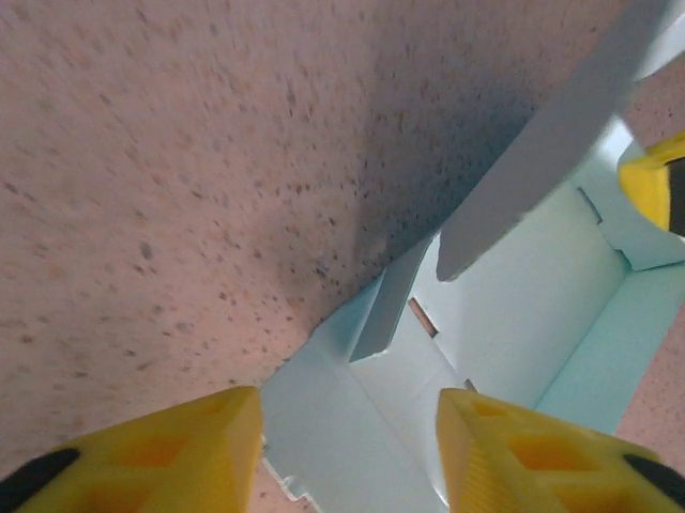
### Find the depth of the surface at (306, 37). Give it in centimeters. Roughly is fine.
18 cm

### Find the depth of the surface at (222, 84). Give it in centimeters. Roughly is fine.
16 cm

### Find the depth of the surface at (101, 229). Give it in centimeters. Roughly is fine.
13 cm

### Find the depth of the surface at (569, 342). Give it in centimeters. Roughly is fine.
23 cm

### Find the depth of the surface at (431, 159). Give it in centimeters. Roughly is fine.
20 cm

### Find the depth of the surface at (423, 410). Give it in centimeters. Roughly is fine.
18 cm

